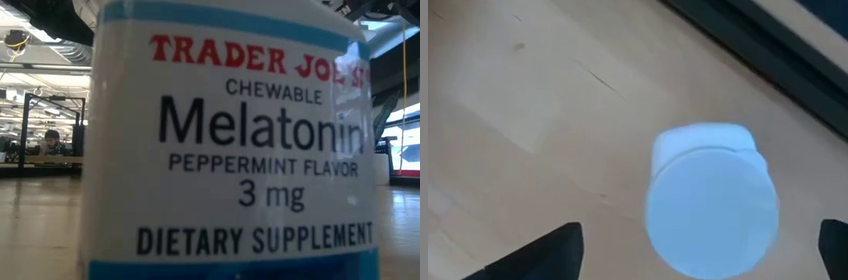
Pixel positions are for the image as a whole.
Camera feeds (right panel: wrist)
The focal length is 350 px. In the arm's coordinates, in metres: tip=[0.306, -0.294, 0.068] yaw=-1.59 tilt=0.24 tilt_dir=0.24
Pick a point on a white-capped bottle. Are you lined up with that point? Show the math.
White-capped bottle: at (713, 215)
Going straight down, the gripper lands at: (702, 237)
Error right in the image ~ 0.003 m
Error up in the image ~ 0.010 m
Image right, in the arm's axes = (cos(yaw), sin(yaw)) = (cos(-1.59), sin(-1.59)) = (-0.019, -1.000)
Image up, in the arm's axes = (-sin(yaw), cos(yaw)) = (1.000, -0.019)
Move = error right * image right + error up * image up = 0.003 * (-0.019, -1.000) + 0.010 * (1.000, -0.019) = (0.010, -0.003) m
New position = tip + move = (0.306, -0.294) + (0.010, -0.003) = (0.316, -0.297) m
Distance to move = sqrt(0.010**2 + (-0.003)**2) = 0.010 m
Lined up (within 0.02 m)? 0.010 < 0.02, so yes
